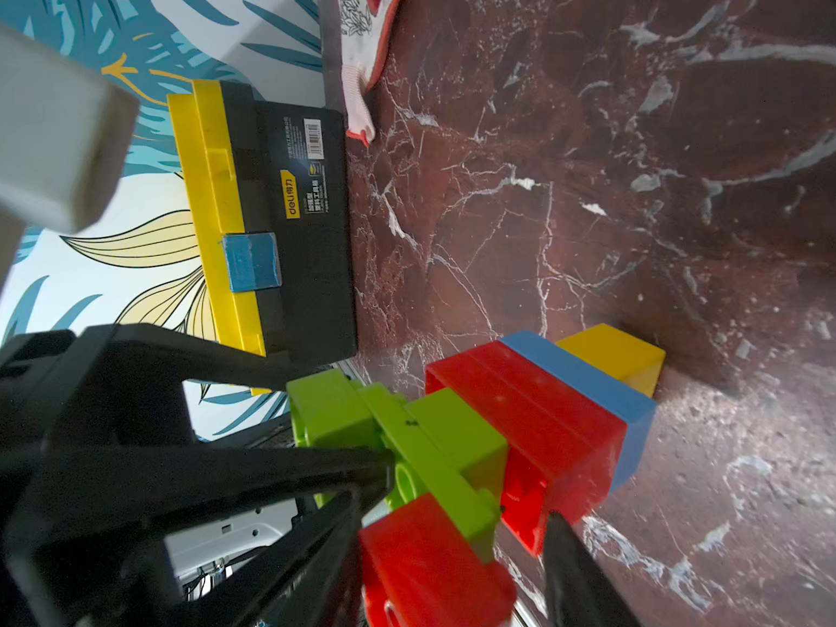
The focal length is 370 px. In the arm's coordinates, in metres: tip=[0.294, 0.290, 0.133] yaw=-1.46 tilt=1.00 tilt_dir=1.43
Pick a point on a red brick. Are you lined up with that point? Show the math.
Red brick: pixel (434, 564)
Going straight down, the gripper lands at: (527, 491)
Offset right in the picture: about 0.011 m, ignoring height (the point only appears left of the landing spot because of the viewpoint)
Offset up in the picture: about 0.006 m, ignoring height (the point only appears below the landing spot because of the viewpoint)
Picture right, in the arm's axes = (cos(yaw), sin(yaw)) = (cos(-1.46), sin(-1.46)) = (0.111, -0.994)
Picture up, in the arm's axes = (-sin(yaw), cos(yaw)) = (0.994, 0.111)
Move = offset right * picture right + offset up * picture up = 0.011 * (0.111, -0.994) + 0.006 * (0.994, 0.111) = (0.007, -0.010) m
Goal = tip + move = (0.294, 0.290) + (0.007, -0.010) = (0.301, 0.280) m
Distance to move = sqrt(0.007^2 + (-0.010)^2) = 0.012 m
Lined up (within 0.02 m)? 0.012 < 0.02, so yes
